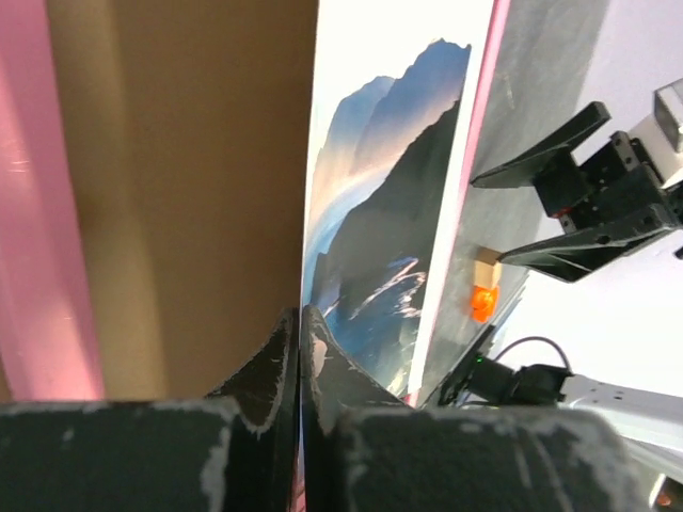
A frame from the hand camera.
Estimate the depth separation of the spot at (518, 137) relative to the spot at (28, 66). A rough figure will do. about 423 mm
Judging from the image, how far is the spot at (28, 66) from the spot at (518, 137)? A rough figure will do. about 515 mm
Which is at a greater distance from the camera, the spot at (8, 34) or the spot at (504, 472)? the spot at (8, 34)
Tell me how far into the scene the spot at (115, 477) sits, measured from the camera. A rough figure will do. about 29 mm
